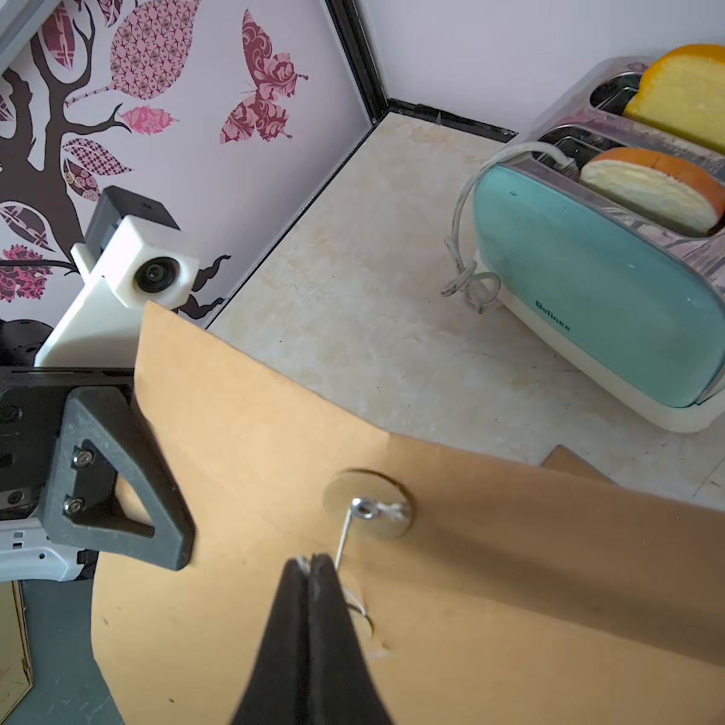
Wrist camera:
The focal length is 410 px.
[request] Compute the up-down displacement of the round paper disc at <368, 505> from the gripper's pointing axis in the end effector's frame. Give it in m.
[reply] 0.007 metres up.
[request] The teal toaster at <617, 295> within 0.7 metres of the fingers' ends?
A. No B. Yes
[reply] B. Yes
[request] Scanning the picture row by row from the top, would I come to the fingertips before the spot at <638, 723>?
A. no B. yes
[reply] B. yes
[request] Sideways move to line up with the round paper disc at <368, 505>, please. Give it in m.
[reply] 0.016 metres to the right.
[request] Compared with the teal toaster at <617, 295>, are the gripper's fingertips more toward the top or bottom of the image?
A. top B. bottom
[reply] B. bottom
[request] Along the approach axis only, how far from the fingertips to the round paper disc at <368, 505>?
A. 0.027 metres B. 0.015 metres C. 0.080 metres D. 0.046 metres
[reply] B. 0.015 metres
